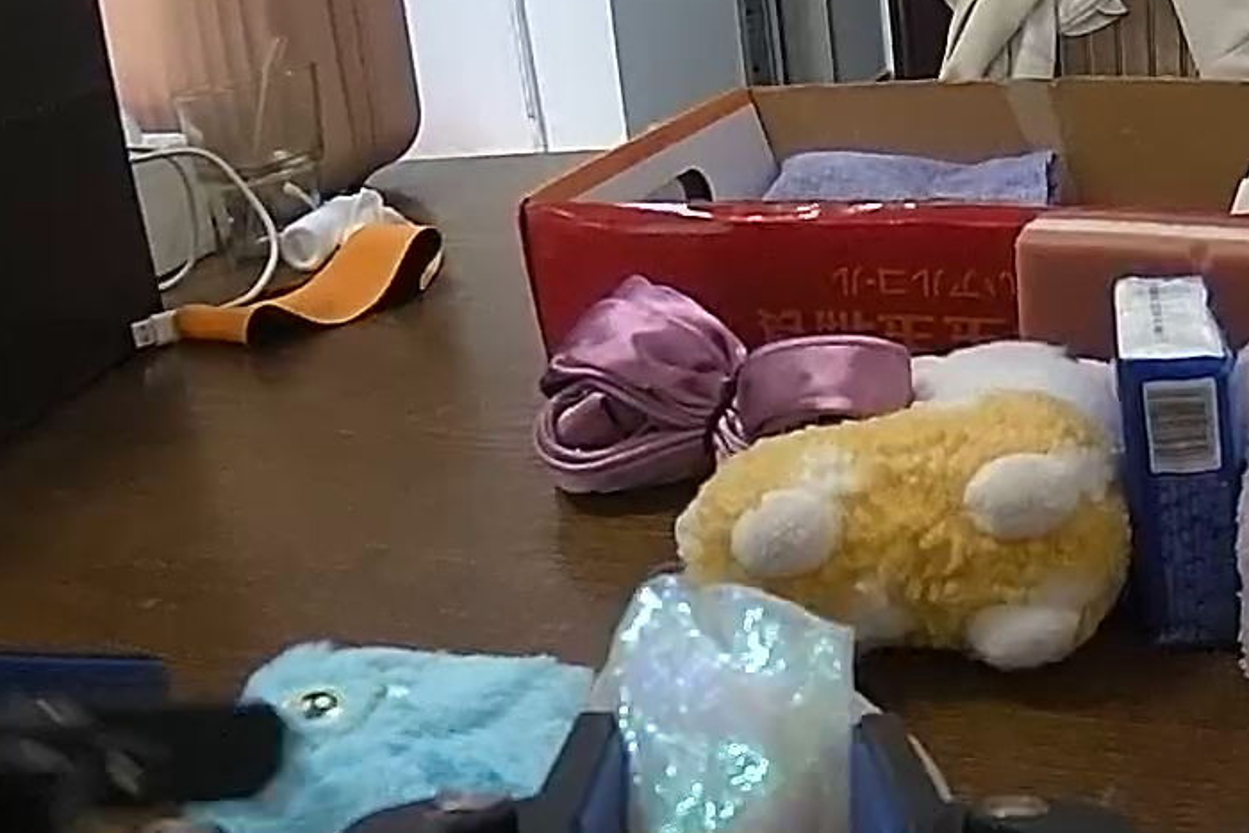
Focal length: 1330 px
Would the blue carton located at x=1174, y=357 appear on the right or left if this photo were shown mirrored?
left
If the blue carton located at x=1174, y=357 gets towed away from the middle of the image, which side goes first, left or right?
right
